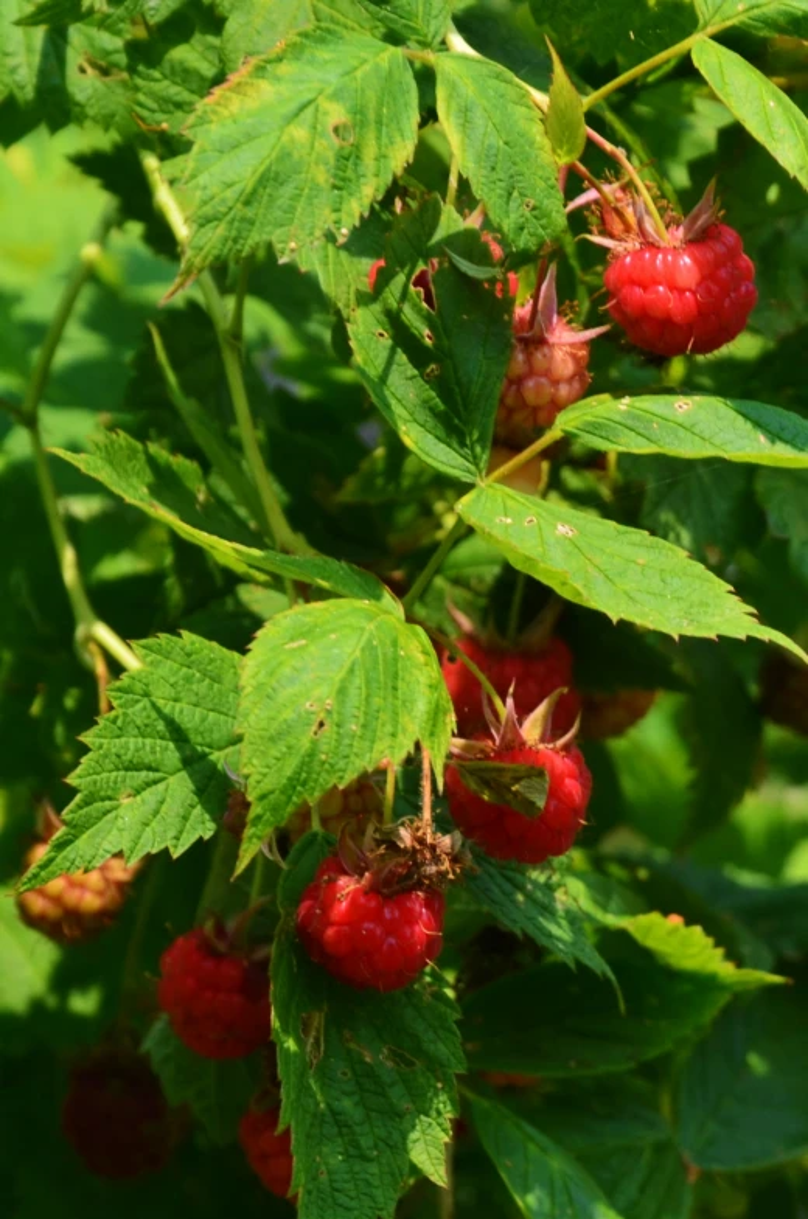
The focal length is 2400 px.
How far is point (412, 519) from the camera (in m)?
0.398
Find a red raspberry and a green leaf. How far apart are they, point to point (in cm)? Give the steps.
Red raspberry: pixel (682, 292), depth ~ 31.3 cm
Green leaf: pixel (609, 566), depth ~ 29.6 cm
Difference across the image ~ 3.8 cm
Depth difference = 31.3 - 29.6 = 1.7 cm
Distance = sqrt(difference across the image**2 + depth difference**2) = sqrt(3.8**2 + 1.7**2) = 4.2 cm
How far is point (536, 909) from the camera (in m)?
0.329
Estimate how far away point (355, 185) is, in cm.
30.7
